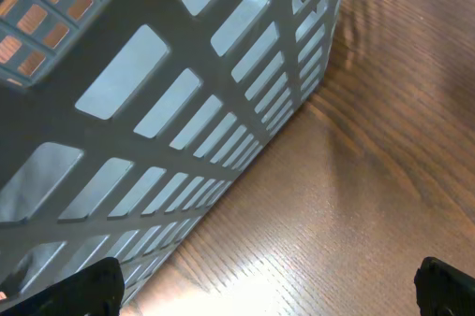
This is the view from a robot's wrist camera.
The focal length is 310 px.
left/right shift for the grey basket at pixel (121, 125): 3.9 cm left
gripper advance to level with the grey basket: 1.0 cm
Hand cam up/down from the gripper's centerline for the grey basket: up
